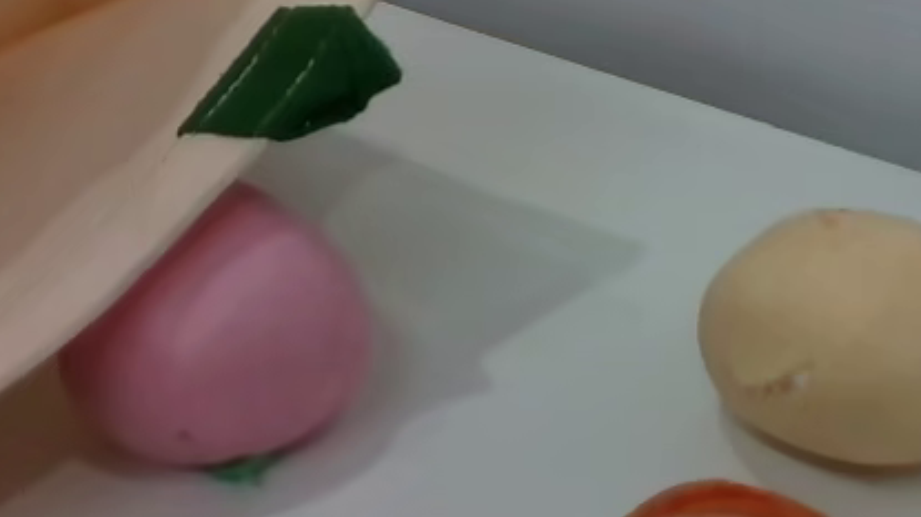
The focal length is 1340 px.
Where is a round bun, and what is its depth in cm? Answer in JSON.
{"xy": [859, 333], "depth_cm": 26.2}
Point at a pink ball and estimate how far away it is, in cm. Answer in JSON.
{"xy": [216, 329], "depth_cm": 26.7}
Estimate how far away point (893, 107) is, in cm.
44.3
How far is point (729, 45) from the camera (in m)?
0.485
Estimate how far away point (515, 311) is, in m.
0.347
